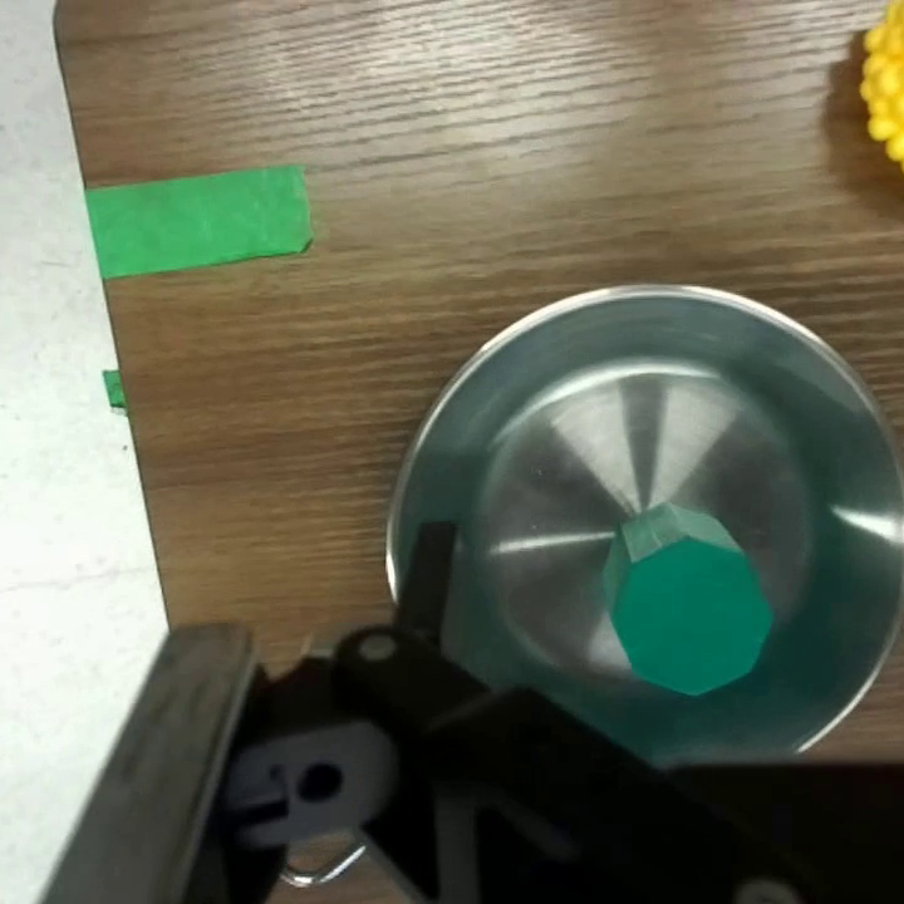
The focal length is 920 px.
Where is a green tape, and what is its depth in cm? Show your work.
Location: (225, 217)
Edge pixels: (93, 234), (308, 207)
Apparent size = √((308 - 93)² + (234 - 207)²) = 217 px
Physical size ≈ 6.0 cm
Distance = focal length · physical size / apparent size = 920 · 6.0 / 217 = 25.4 cm
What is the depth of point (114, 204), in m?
0.254
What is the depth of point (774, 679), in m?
0.251
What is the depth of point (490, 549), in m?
0.259
